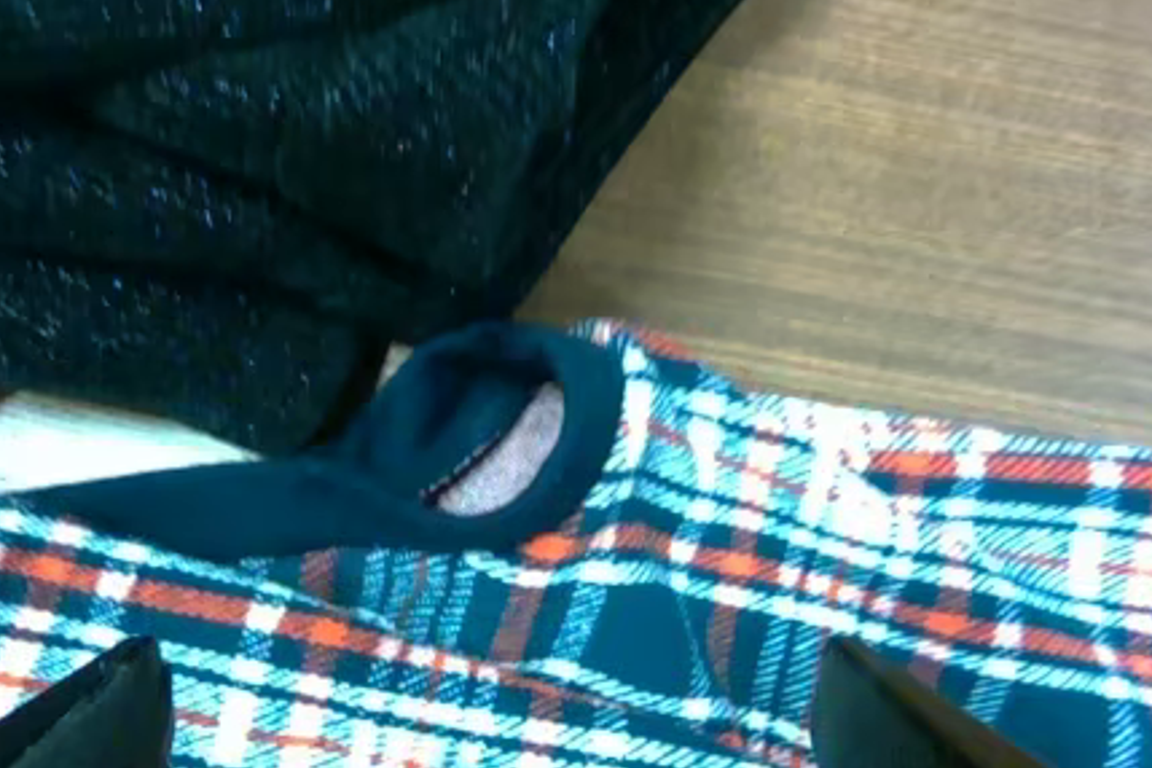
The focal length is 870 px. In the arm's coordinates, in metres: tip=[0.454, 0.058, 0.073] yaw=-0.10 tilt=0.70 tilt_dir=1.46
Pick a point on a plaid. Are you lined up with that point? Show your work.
Plaid: pixel (543, 696)
Going straight down, the gripper lands at: (491, 642)
Error right in the picture ≈ 0.010 m
Error up in the picture ≈ -0.010 m
Picture right, in the arm's axes = (cos(yaw), sin(yaw)) = (cos(-0.10), sin(-0.10)) = (0.995, -0.100)
Picture up, in the arm's axes = (-sin(yaw), cos(yaw)) = (0.100, 0.995)
Move = error right · picture right + error up · picture up = 0.010 · (0.995, -0.100) + (-0.010) · (0.100, 0.995) = (0.009, -0.011) m
Goal = tip + move = (0.454, 0.058) + (0.009, -0.011) = (0.463, 0.047) m
Distance to move = √(0.009² + (-0.011)²) = 0.014 m
Lined up (within 0.02 m)? 0.014 < 0.02, so yes
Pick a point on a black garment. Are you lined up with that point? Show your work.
Black garment: pixel (103, 143)
Going straight down, the gripper lands at: (491, 642)
Error right in the picture ≈ -0.066 m
Error up in the picture ≈ 0.082 m
Picture right, in the arm's axes = (cos(yaw), sin(yaw)) = (cos(-0.10), sin(-0.10)) = (0.995, -0.100)
Picture up, in the arm's axes = (-sin(yaw), cos(yaw)) = (0.100, 0.995)
Move = error right · picture right + error up · picture up = -0.066 · (0.995, -0.100) + 0.082 · (0.100, 0.995) = (-0.057, 0.088) m
Goal = tip + move = (0.454, 0.058) + (-0.057, 0.088) = (0.397, 0.146) m
Distance to move = √((-0.057)² + 0.088²) = 0.105 m
Lined up (within 0.02 m)? 0.105 ≥ 0.02, so no
